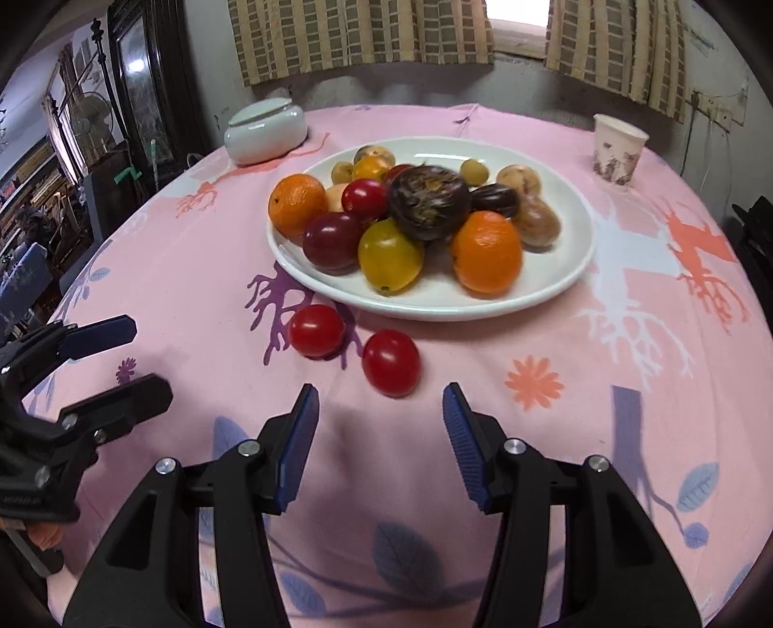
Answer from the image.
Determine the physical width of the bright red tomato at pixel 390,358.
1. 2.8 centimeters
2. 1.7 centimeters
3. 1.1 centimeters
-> 1
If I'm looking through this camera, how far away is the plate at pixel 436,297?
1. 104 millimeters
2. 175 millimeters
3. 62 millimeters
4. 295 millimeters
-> 2
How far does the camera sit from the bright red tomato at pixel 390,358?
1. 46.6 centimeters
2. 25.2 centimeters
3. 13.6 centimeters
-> 3
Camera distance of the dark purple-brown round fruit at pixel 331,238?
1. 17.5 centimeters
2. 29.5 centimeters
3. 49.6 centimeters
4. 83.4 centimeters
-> 1
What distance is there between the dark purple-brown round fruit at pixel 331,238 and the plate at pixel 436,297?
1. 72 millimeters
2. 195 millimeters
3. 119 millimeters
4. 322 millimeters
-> 1
